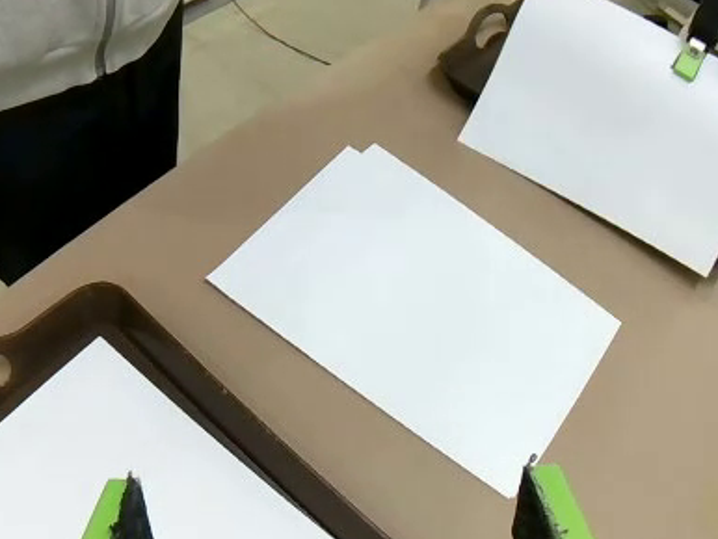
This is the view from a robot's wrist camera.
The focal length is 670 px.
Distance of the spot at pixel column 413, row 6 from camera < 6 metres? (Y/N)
Y
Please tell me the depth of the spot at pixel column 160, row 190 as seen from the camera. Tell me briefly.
Somewhere near 0.576 metres.
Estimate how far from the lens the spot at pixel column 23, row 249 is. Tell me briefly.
Estimated at 0.748 metres.
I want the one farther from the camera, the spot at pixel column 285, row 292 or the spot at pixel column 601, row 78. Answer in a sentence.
The spot at pixel column 601, row 78 is the more distant one.
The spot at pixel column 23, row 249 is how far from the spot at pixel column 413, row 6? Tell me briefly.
Straight line: 2.005 metres.
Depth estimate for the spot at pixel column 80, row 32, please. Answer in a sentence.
I'd say 0.536 metres.
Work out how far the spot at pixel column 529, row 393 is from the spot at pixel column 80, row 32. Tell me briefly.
~0.496 metres
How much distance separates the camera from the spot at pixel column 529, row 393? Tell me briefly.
Approximately 0.539 metres.
